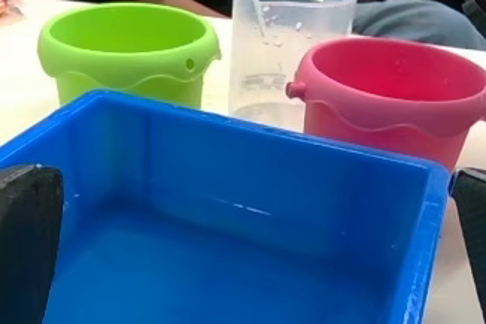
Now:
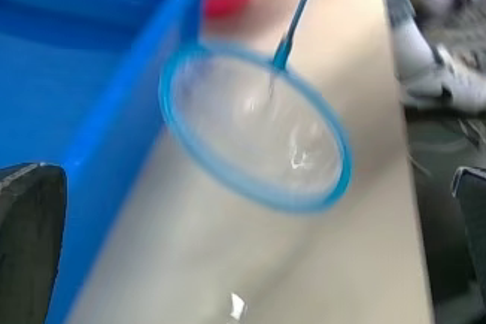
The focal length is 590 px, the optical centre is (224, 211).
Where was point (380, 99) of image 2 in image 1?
out of view
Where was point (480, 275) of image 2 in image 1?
on the gripper
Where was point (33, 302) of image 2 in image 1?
on the gripper
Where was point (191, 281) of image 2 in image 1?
out of view
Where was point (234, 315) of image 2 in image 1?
out of view
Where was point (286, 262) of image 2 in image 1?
out of view
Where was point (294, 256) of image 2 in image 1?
out of view
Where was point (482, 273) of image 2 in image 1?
on the gripper
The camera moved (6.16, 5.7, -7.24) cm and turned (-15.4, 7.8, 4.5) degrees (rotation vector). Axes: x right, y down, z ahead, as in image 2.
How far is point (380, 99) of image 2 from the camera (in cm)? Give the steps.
Match in image 1: out of view, so can't triangulate
Depth by eye ≈ 37.1 cm
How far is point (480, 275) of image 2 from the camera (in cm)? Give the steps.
Match in image 1: it moves with the camera, so can't triangulate
Depth by eye ≈ 9.3 cm
